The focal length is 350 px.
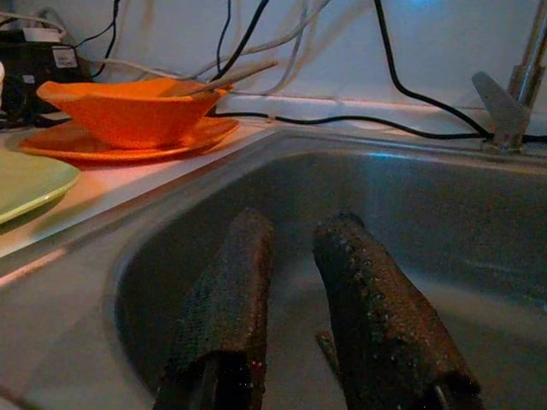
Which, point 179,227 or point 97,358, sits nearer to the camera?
point 97,358

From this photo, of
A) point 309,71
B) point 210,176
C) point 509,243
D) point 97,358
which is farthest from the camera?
point 309,71

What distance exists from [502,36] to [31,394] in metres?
0.491

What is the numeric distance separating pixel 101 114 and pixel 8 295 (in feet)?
0.680

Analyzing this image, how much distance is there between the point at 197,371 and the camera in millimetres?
57

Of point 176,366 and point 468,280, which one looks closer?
point 176,366

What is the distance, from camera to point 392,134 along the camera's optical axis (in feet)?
1.436

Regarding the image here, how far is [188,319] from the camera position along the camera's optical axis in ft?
0.209

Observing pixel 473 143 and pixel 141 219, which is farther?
pixel 473 143

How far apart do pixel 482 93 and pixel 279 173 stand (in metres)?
0.222

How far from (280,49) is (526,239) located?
1.252 feet

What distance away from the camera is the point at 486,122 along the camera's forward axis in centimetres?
40.6

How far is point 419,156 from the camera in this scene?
37.5 cm

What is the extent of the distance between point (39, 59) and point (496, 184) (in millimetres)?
682

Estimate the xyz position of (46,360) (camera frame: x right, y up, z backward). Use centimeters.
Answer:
(-7.7, -5.4, -11.5)

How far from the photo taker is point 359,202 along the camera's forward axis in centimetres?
40.2

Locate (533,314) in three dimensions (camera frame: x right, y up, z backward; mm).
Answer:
(278, -122, -361)

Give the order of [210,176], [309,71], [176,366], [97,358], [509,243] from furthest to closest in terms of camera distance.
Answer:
[309,71]
[509,243]
[210,176]
[97,358]
[176,366]

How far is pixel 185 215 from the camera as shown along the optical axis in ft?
0.798

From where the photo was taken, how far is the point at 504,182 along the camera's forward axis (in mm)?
346

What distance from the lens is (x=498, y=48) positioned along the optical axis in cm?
38.0

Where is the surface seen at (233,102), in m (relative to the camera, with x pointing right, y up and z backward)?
(-0.063, 0.156, -0.536)

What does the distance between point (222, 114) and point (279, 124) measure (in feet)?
0.372
